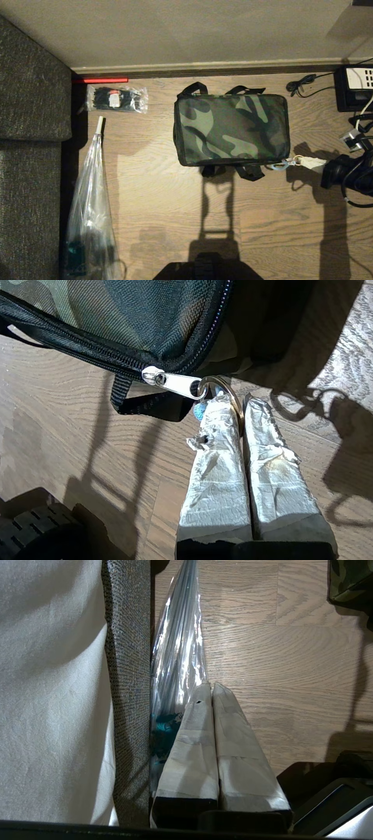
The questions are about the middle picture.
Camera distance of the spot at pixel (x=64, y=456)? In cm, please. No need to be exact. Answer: Around 49 cm.
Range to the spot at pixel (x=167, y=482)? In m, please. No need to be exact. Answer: Around 0.37 m.
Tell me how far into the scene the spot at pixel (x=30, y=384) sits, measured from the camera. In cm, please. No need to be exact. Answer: Around 51 cm.
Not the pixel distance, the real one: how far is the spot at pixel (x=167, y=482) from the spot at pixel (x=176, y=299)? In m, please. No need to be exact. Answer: Around 0.27 m.
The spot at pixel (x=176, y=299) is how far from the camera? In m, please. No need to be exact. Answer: Around 0.13 m.
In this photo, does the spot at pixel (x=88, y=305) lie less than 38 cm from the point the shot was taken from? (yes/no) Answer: Yes.
